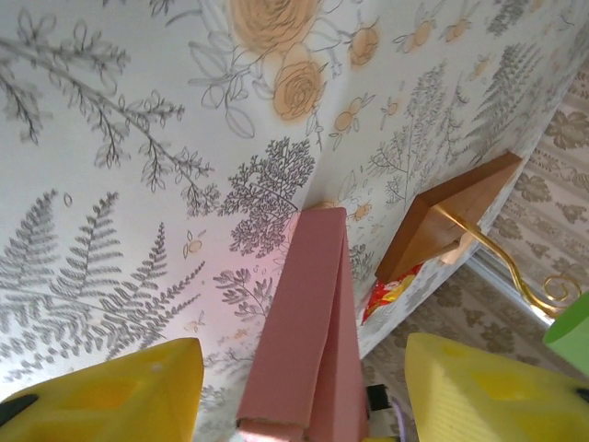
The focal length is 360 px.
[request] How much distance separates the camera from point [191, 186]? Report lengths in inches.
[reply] 6.1 in
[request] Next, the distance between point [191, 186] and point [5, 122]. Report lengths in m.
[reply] 0.068 m
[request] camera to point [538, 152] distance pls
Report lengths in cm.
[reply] 55.8 cm
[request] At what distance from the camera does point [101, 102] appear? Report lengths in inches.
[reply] 4.3 in
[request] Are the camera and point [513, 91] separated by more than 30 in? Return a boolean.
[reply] false
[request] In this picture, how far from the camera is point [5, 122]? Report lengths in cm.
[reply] 9.7 cm
